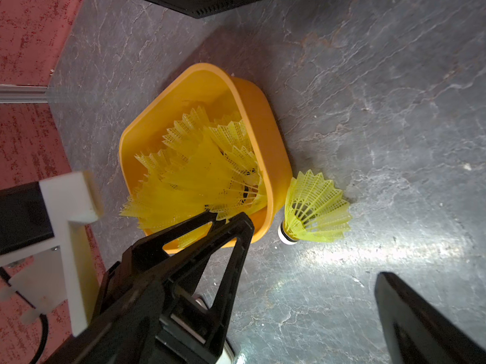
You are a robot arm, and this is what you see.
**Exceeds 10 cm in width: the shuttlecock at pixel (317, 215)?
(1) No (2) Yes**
(1) No

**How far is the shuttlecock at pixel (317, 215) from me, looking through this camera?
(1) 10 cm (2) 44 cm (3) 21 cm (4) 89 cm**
(3) 21 cm

